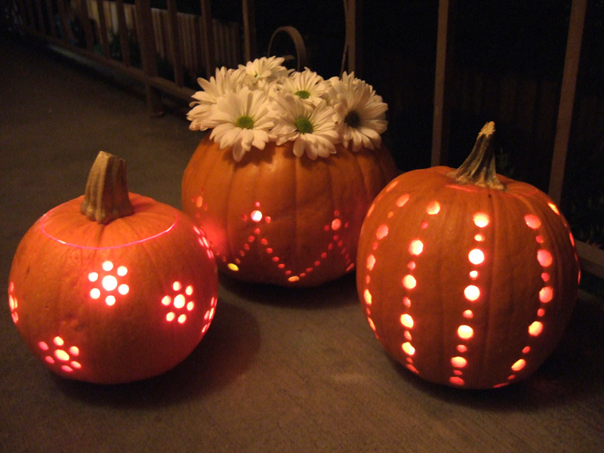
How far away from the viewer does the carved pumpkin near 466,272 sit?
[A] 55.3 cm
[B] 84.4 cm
B
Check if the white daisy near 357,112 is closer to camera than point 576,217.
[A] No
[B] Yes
B
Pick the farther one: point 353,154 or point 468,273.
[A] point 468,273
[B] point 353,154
B
